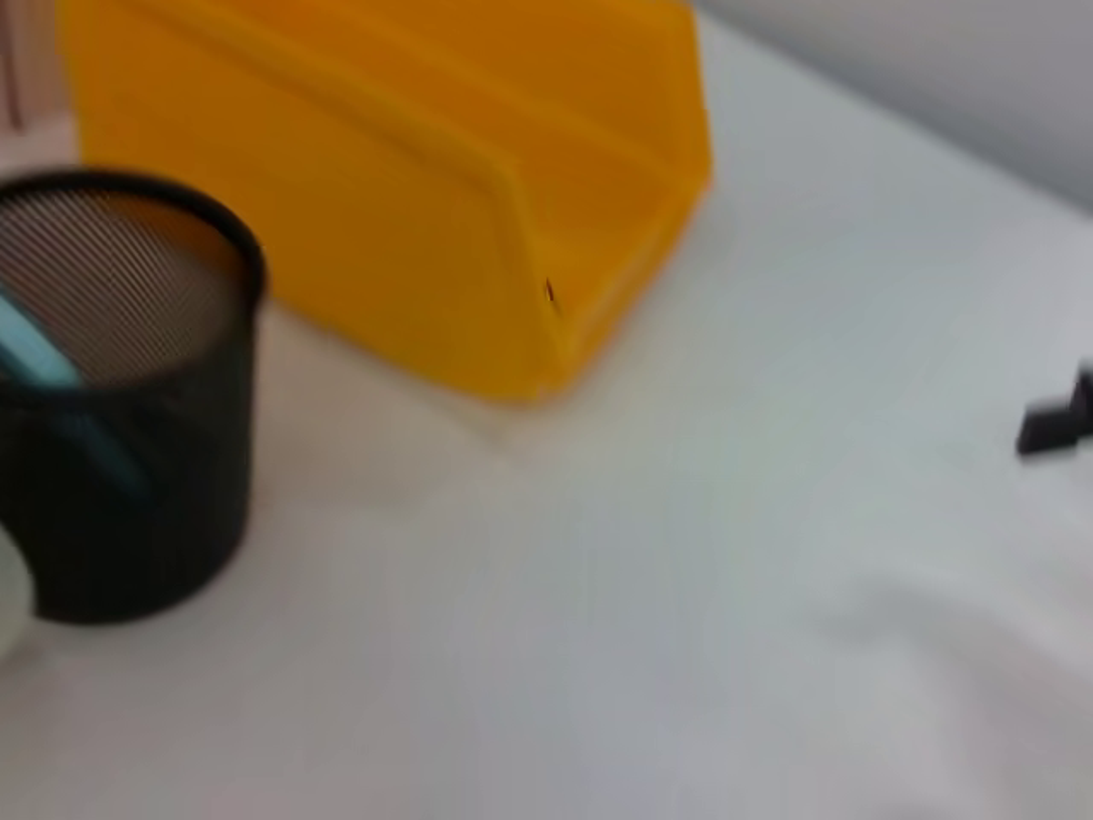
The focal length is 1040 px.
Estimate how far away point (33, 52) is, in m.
0.419
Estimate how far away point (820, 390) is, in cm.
41.3
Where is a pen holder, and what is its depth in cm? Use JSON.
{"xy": [134, 277], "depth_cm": 27.8}
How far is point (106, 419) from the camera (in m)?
0.229
